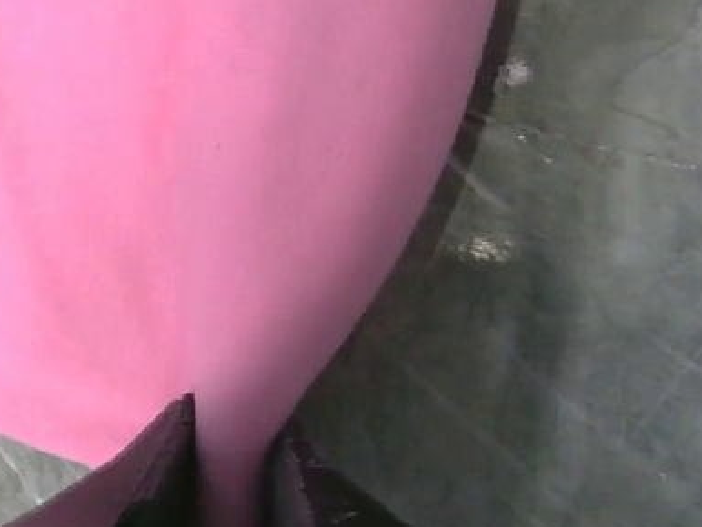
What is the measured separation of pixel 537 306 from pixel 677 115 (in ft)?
0.123

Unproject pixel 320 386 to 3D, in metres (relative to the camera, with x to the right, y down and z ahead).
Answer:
(-0.006, 0.026, 0.147)

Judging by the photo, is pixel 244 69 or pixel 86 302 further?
pixel 86 302

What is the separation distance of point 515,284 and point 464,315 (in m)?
0.011

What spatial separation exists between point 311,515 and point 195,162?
0.081 m

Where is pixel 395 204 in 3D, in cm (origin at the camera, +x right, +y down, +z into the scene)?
(0.8, -1.0, 13.1)

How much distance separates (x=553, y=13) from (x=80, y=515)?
109 mm

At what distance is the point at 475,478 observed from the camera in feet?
0.451

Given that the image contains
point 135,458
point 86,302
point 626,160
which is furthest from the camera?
point 86,302

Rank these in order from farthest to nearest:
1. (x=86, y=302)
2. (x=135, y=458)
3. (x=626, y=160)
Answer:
(x=86, y=302)
(x=626, y=160)
(x=135, y=458)

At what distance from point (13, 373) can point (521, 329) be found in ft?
0.400

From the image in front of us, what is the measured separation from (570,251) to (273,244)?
0.052 m

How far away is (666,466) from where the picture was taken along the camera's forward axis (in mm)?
127

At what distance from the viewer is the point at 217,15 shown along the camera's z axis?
138mm

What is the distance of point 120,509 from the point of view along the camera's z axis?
0.274ft

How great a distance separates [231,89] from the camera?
136mm

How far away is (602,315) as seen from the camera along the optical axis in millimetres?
129

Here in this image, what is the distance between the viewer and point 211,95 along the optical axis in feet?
0.457

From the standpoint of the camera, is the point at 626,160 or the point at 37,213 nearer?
the point at 626,160

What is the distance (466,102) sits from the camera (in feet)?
0.435

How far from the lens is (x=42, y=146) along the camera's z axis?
0.520 ft

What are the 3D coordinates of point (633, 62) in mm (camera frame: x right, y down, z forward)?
(45, -32, 125)

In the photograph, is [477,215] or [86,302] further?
[86,302]
